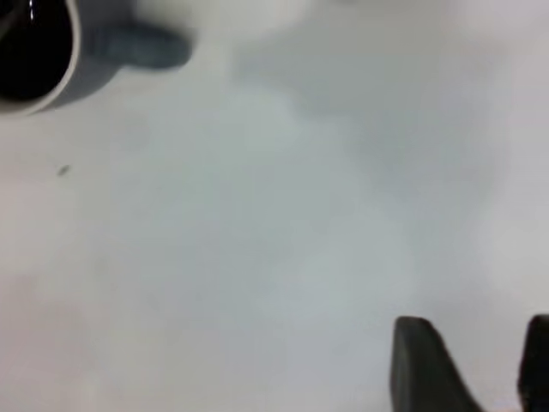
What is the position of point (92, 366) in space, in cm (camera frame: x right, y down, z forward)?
(-14.0, 12.3, 41.5)

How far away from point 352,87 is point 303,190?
0.076m

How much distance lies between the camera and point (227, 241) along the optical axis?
1.229ft

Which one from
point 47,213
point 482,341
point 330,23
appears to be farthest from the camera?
point 482,341

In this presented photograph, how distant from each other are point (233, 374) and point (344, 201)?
0.170m

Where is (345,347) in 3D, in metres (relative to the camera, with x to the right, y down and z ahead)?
(0.059, 0.107, 0.412)

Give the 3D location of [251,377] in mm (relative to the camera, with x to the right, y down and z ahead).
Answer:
(-15, 134, 421)

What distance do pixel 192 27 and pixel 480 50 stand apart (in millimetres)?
173

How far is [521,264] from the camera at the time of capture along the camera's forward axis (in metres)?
0.384

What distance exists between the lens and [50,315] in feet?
1.303

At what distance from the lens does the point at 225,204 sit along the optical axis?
0.363 meters

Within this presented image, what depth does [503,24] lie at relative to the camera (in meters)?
0.310

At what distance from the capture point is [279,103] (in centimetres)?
33.2

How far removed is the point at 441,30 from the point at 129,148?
208 mm

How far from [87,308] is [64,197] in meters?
0.090

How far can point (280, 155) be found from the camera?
348 mm

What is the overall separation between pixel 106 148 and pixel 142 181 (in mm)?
31

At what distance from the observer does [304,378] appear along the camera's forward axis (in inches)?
16.64

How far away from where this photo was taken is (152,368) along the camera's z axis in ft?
1.368

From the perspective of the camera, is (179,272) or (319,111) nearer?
(319,111)

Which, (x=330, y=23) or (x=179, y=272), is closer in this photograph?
(x=330, y=23)

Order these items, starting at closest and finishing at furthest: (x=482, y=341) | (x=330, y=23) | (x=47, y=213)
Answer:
(x=330, y=23) → (x=47, y=213) → (x=482, y=341)

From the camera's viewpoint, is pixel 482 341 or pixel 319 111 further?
pixel 482 341
